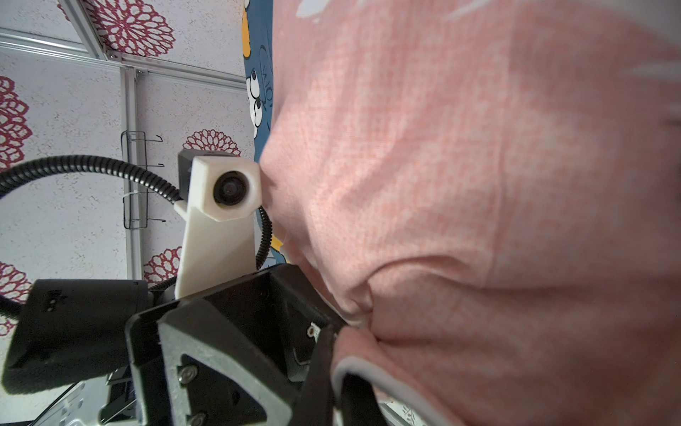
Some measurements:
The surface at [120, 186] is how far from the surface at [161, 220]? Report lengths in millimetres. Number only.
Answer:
123
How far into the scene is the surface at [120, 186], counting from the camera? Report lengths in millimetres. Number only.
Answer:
626
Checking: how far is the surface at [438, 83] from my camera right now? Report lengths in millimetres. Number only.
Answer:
57
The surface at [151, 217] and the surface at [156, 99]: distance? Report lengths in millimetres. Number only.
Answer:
322
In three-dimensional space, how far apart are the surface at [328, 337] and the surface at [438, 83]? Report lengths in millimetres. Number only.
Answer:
80
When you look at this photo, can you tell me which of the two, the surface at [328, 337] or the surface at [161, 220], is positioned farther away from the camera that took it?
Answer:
surface at [161, 220]
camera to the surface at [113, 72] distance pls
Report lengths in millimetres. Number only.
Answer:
641
